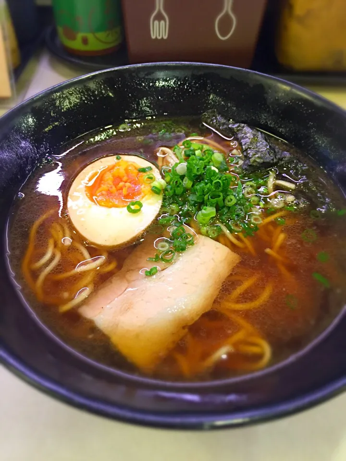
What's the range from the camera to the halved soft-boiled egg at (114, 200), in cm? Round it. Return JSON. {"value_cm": 25}
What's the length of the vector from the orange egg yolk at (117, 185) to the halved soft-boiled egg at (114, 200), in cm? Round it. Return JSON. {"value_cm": 1}
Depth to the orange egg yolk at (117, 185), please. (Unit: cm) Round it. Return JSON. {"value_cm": 25}
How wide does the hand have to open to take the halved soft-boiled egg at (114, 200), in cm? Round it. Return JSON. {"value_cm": 4}
